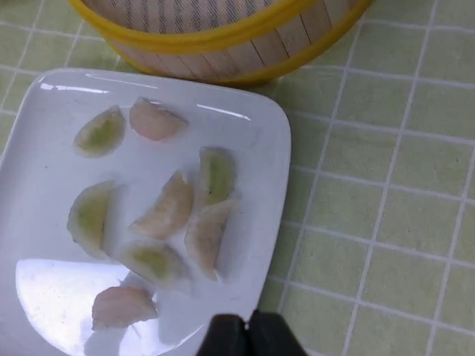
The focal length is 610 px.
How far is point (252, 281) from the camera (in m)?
0.403
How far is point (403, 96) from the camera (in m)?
0.420
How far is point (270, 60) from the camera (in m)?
0.437
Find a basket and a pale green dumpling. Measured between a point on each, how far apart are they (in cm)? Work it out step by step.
Basket: pixel (217, 15), depth ~ 45.7 cm
Pale green dumpling: pixel (97, 140), depth ~ 47.4 cm
Offset in the image plane ~ 13.1 cm
Depth offset = 47.4 - 45.7 = 1.7 cm
Straight-line distance = sqrt(offset in the image plane**2 + depth offset**2) = sqrt(13.1**2 + 1.7**2) = 13.2 cm
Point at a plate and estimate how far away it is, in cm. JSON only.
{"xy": [31, 282], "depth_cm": 46.6}
